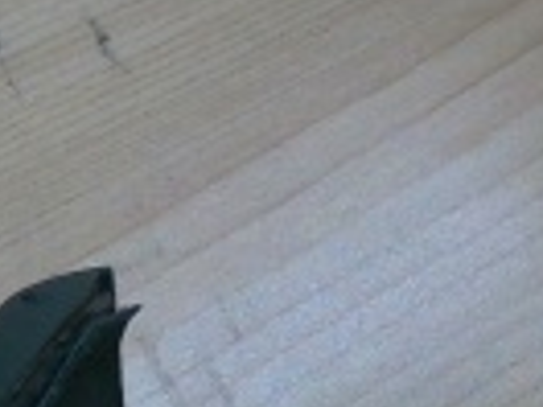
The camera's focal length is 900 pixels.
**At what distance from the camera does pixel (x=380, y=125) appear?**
~0.183 m.

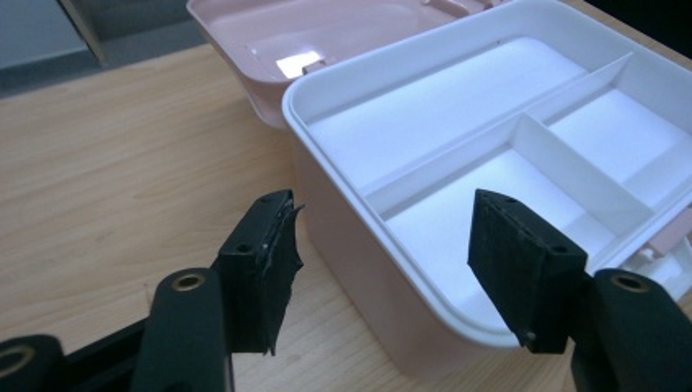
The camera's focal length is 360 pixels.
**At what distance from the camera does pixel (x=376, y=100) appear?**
~0.222 m.

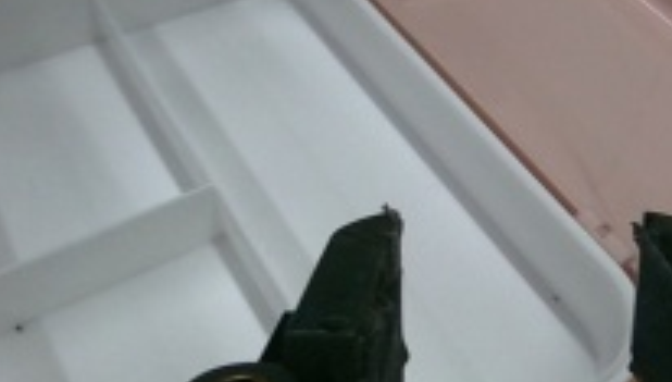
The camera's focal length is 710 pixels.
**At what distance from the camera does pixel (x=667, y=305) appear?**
~0.079 m.

